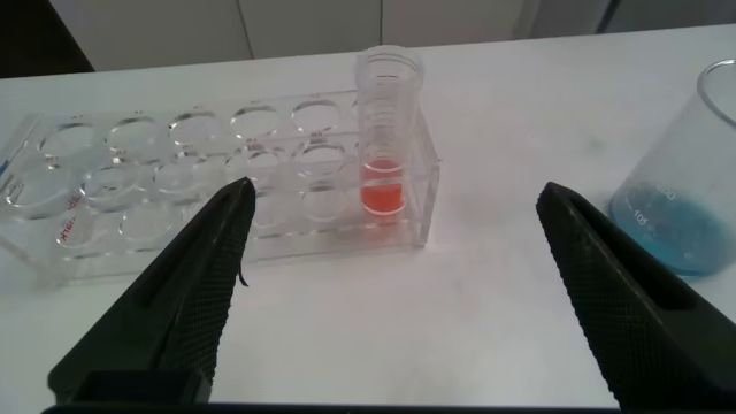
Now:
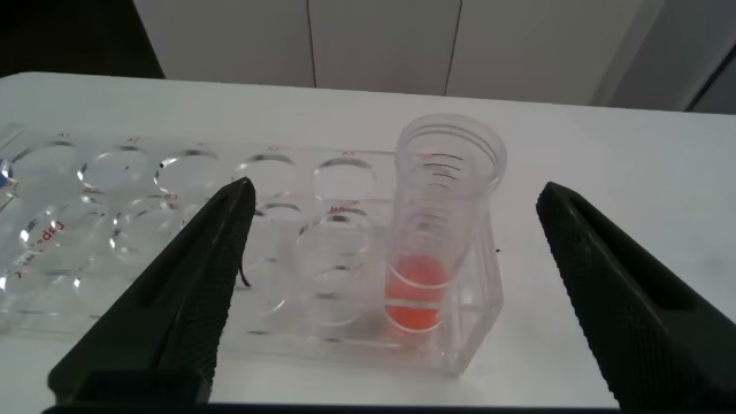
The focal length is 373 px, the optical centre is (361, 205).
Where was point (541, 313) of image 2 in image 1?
[476, 195]
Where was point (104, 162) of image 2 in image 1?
[119, 134]
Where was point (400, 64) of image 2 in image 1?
[333, 28]
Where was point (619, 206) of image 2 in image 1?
[526, 112]
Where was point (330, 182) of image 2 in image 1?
[305, 118]
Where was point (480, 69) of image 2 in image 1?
[408, 22]
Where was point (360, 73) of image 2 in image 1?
[295, 42]
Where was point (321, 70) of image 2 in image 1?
[256, 45]
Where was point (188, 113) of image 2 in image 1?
[156, 94]
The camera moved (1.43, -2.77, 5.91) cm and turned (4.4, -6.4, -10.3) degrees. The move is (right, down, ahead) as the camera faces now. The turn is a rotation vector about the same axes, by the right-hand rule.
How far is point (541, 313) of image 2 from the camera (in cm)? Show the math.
Match in image 1: (476, 195)
Lens distortion: small
Corrected for the turn = (476, 195) rotated by (-4.4, 6.4, 10.3) degrees = (521, 249)
Shift in y = 249 - 313 = -64 px
Pixels from centre = 249 - 205 = 44 px
Depth = (focal length · move down - pixels from centre · move ahead) / shift = (373 · (-2.77) - 44 · 5.91) / (-64) = (-1033.21 - 260.04) / (-64) = -1293.25 / (-64) = 20.2 cm
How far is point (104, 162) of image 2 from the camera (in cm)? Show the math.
Match in image 1: (119, 134)
Lens distortion: small
Corrected for the turn = (119, 134) rotated by (-4.4, 6.4, 10.3) degrees = (190, 131)
Shift in x = 190 - 104 = 86 px
Pixels from centre = 190 - 361 = -171 px
Depth = (focal length · move right - pixels from centre · move ahead) / shift = (373 · 1.43 - (-171) · 5.91) / 86 = (533.39 - (-1010.61)) / 86 = 1544 / 86 = 18.0 cm
